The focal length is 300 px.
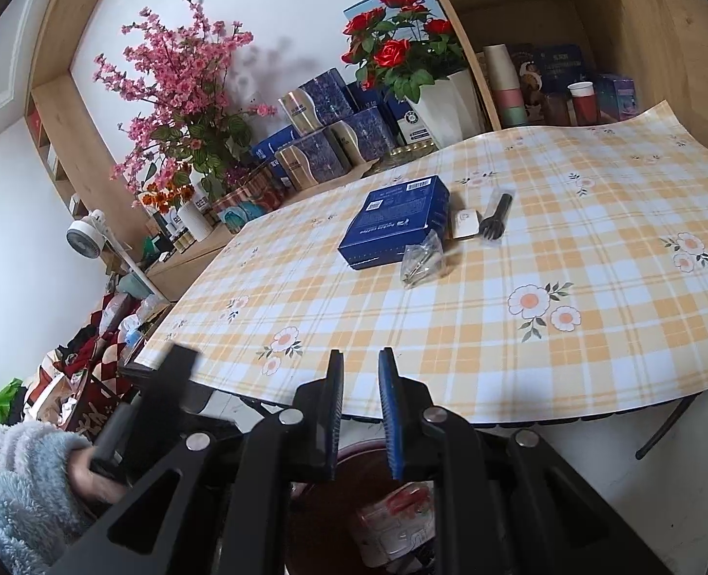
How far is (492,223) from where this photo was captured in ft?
1.04

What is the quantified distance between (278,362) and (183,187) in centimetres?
123.5

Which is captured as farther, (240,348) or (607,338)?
(240,348)

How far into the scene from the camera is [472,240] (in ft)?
1.07

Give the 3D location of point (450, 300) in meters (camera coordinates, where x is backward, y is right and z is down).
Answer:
(-0.275, 0.091, 0.013)

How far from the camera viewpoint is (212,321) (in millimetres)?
483

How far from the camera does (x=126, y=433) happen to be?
5.23 inches

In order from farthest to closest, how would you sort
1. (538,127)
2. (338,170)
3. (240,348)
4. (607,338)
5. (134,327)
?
(134,327) > (338,170) > (538,127) > (240,348) > (607,338)

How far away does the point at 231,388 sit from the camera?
0.32 meters

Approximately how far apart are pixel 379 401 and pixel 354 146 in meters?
0.84

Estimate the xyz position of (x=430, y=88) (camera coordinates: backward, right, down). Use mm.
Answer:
(-508, 157, -412)

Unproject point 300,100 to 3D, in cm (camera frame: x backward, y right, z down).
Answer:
(-79.3, -16.8, -57.9)

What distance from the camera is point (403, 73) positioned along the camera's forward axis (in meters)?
0.49

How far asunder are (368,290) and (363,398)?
141 millimetres

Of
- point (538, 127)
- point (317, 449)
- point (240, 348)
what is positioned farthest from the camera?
point (538, 127)

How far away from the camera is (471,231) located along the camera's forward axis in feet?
1.07

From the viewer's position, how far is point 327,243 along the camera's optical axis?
0.49m

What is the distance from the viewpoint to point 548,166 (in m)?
0.37

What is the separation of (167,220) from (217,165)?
0.74m

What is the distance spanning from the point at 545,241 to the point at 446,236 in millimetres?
119

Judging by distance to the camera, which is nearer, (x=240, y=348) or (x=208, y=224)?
(x=240, y=348)

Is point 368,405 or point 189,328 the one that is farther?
point 189,328

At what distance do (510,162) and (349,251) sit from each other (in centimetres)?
33.1
